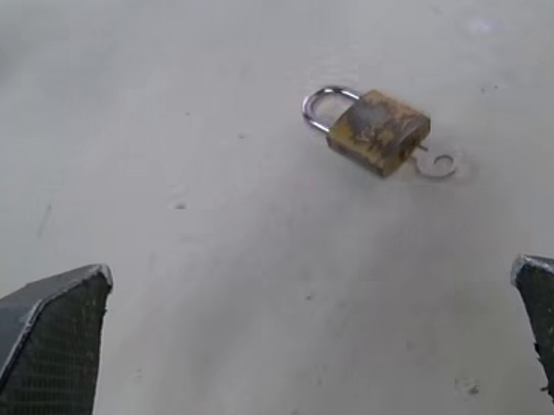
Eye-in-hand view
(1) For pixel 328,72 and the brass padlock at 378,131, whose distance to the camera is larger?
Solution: Pixel 328,72.
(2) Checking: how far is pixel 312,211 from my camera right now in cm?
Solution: 15.8 centimeters.
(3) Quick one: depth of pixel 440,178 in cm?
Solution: 15.4 centimeters.
